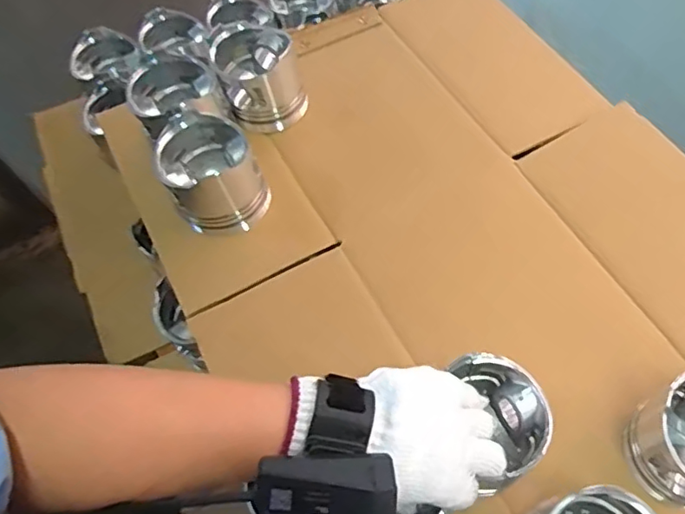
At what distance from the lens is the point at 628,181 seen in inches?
22.80

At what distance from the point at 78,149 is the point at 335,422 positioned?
661 mm

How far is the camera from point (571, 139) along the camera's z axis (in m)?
0.599

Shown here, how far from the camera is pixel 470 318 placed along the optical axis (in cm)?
61.3

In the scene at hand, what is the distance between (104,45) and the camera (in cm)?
81.4

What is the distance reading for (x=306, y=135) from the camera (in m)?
0.640

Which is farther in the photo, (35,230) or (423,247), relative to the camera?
(35,230)

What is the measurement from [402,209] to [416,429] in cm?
32.6

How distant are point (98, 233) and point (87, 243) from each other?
2.0 centimetres

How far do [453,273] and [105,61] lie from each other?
1.838 ft

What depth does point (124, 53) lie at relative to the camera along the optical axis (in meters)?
0.821

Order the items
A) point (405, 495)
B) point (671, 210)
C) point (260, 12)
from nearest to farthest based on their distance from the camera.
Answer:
point (405, 495) → point (671, 210) → point (260, 12)

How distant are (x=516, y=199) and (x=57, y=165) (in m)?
0.614

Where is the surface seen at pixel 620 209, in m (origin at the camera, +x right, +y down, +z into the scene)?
(0.306, -0.053, 0.577)

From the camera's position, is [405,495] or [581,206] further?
[581,206]

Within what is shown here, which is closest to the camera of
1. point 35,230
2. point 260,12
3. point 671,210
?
point 671,210

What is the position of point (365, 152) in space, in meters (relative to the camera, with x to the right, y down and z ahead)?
(0.028, -0.111, 0.606)

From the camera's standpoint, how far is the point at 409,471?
322mm

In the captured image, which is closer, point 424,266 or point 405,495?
point 405,495

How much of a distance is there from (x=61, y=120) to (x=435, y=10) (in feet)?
1.740

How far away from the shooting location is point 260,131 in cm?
67.8

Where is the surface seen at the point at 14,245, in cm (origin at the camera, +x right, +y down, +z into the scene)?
(-91.3, -2.9, 176.1)

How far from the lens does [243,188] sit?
55.9 cm
